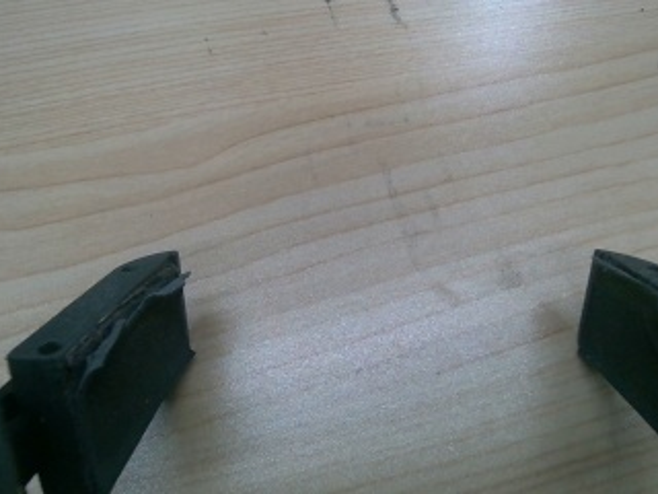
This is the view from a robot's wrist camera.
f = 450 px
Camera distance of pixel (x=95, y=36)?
About 15.2 cm
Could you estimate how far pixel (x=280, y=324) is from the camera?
About 10.9 cm
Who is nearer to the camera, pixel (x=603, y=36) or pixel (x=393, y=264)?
Pixel (x=393, y=264)
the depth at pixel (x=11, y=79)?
About 14.4 cm
